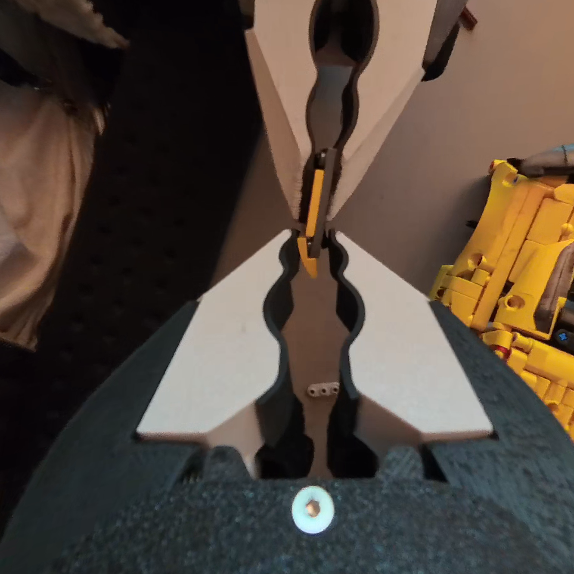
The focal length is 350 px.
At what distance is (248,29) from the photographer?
11.0cm

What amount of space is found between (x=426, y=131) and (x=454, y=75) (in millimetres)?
41

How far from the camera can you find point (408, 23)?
4.38 inches

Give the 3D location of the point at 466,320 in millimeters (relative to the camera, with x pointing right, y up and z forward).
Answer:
(100, -18, 184)

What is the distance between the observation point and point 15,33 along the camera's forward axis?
226mm

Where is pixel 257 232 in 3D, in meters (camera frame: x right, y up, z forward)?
(-0.019, 0.040, 0.249)

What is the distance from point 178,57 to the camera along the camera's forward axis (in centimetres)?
22.7

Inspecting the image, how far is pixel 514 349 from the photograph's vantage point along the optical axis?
164 mm

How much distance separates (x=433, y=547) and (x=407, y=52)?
0.137 metres

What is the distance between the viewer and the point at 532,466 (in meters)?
0.056

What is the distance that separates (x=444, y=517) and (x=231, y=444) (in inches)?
1.50

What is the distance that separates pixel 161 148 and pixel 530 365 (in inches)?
9.90

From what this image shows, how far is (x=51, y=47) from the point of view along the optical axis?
250 mm

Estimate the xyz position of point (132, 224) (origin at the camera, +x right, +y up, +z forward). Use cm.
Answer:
(-10.2, 4.3, 24.2)

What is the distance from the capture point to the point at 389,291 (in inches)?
3.79

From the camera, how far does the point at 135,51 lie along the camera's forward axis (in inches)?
9.12

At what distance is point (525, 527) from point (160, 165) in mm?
250
